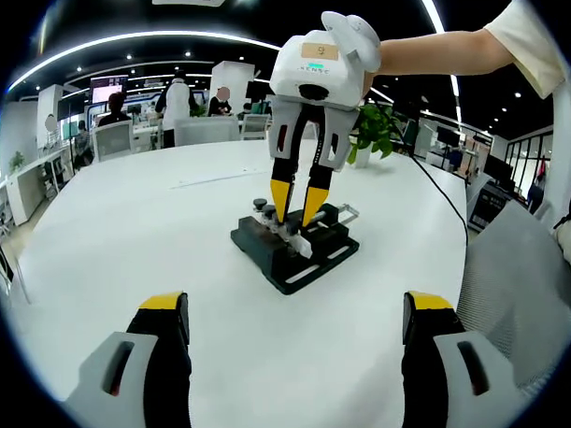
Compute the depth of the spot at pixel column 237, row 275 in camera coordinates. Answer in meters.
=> It's 0.23 meters away.
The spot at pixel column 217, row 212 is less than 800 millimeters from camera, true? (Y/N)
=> Y
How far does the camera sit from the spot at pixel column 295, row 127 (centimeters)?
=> I'd say 18 centimeters.
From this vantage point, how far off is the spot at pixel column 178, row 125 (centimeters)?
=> I'd say 104 centimeters.
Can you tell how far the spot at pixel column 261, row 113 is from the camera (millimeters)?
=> About 3488 millimeters from the camera.
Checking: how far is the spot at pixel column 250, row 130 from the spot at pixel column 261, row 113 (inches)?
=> Around 34 inches.
